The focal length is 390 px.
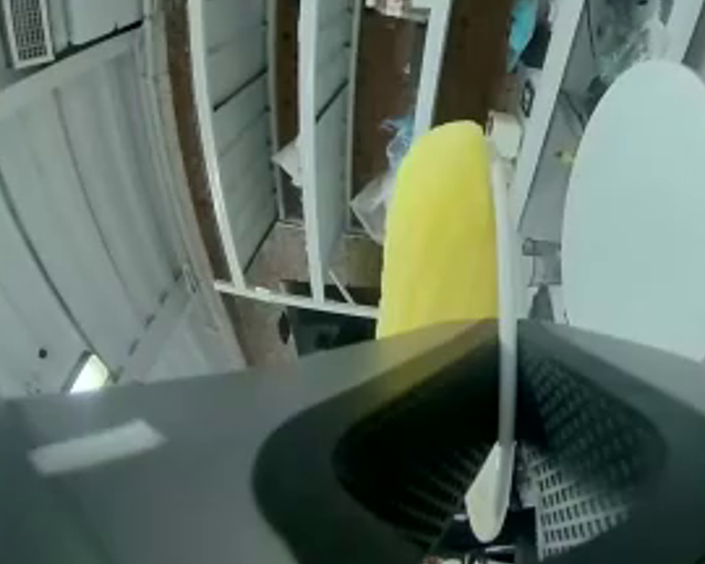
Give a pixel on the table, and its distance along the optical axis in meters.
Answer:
(656, 207), 0.391 meters

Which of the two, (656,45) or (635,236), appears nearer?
(635,236)

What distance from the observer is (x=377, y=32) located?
160.2cm

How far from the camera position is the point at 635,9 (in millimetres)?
975

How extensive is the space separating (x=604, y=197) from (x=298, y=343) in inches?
97.90

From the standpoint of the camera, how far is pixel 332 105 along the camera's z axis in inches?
65.85

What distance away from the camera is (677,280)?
1.155 ft

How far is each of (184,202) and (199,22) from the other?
1594mm

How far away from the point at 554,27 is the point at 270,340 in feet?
11.537

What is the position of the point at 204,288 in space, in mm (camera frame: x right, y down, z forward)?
(-1099, 82, 3212)

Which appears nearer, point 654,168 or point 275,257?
point 654,168

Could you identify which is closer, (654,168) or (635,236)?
(654,168)

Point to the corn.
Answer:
(432,228)

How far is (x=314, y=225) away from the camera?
5.730ft

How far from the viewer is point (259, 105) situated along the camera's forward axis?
1909mm

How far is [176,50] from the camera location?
1995 mm

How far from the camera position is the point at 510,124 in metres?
1.287

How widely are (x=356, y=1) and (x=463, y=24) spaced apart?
1.660ft

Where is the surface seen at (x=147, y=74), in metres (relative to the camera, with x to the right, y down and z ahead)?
(-1.161, -0.973, 1.970)
